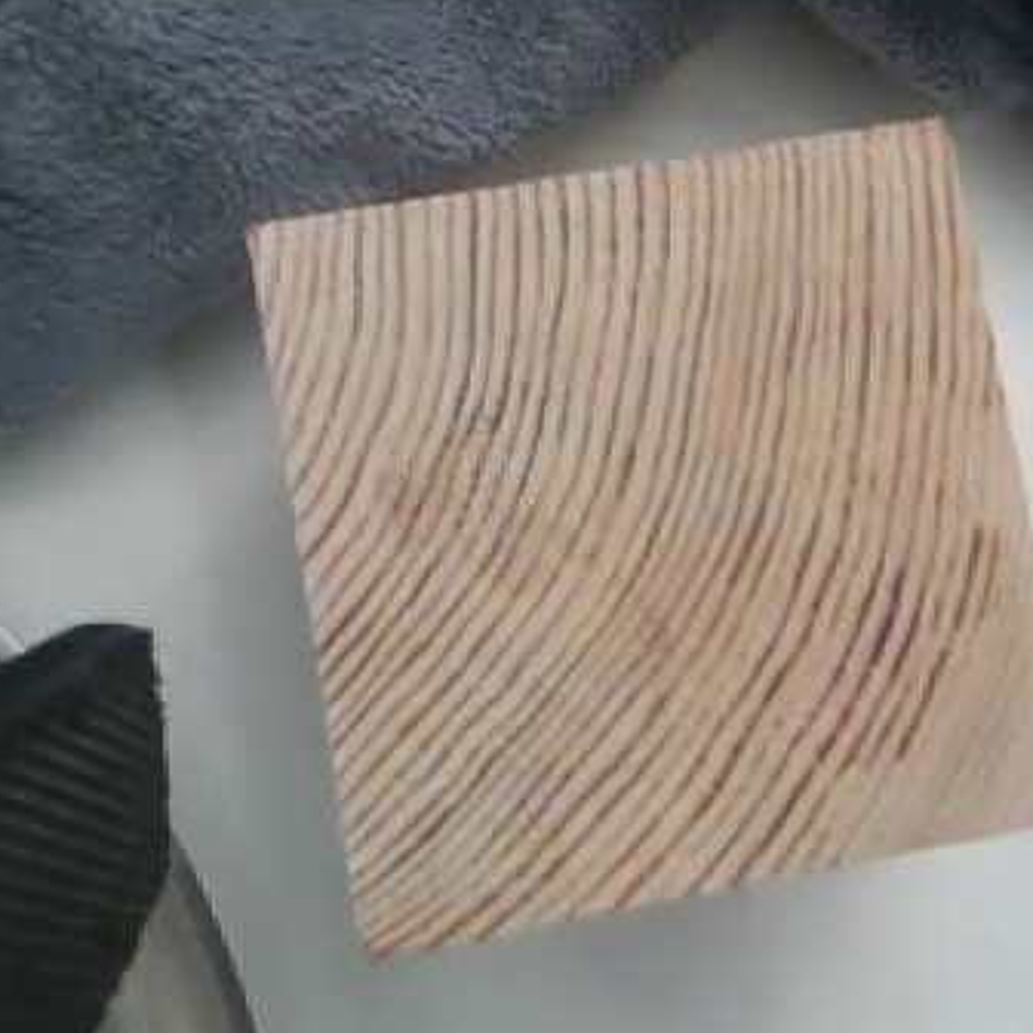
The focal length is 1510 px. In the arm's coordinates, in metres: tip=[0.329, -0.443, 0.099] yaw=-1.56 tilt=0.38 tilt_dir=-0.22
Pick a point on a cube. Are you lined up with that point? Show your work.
Cube: at (662, 530)
Spot straight below the gripper: (714, 693)
Offset right in the picture ≈ -0.005 m
Offset up in the picture ≈ 0.016 m
Picture right, in the arm's axes = (cos(yaw), sin(yaw)) = (cos(-1.56), sin(-1.56)) = (0.011, -1.000)
Picture up, in the arm's axes = (-sin(yaw), cos(yaw)) = (1.000, 0.011)
Move = offset right · picture right + offset up · picture up = -0.005 · (0.011, -1.000) + 0.016 · (1.000, 0.011) = (0.016, 0.005) m
Target = tip + move = (0.329, -0.443) + (0.016, 0.005) = (0.345, -0.438) m
Distance to move = √(0.016² + 0.005²) = 0.017 m
Lined up (within 0.02 m)? 0.017 < 0.02, so yes
